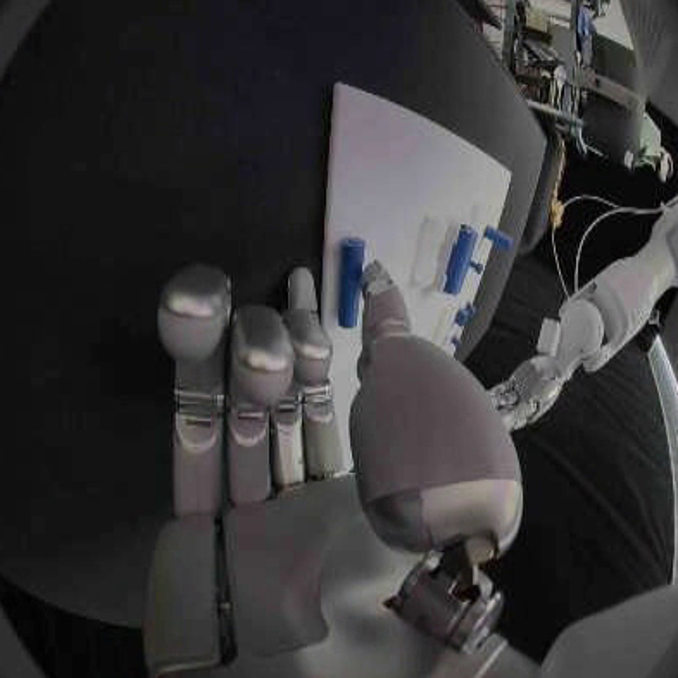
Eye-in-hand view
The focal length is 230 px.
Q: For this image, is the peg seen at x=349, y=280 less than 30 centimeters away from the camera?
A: yes
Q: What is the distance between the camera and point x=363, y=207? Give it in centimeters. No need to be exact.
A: Maybe 14 centimeters.
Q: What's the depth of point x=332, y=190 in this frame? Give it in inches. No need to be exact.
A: 5 inches or so.
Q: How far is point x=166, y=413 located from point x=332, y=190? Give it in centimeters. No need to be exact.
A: Roughly 15 centimeters.
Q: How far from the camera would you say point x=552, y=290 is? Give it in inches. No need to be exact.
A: That's 64 inches.
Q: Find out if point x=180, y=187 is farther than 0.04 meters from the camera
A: yes
